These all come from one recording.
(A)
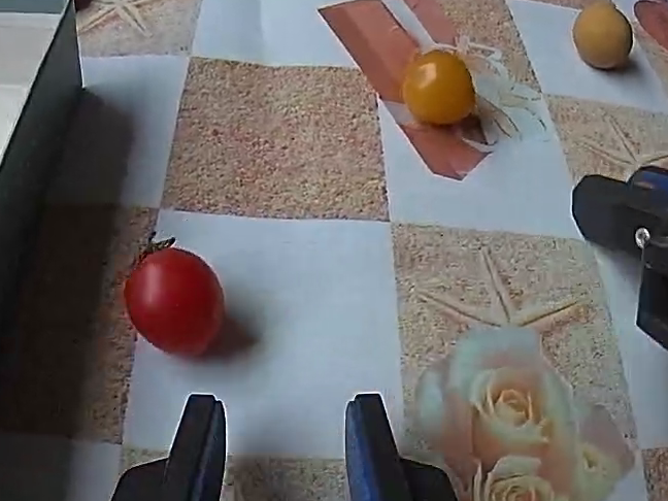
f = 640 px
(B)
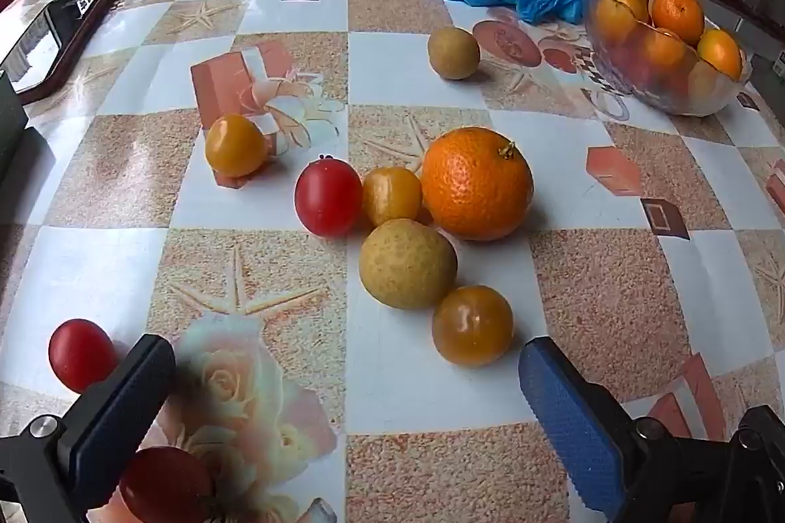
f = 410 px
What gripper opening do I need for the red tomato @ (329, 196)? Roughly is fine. 21 mm
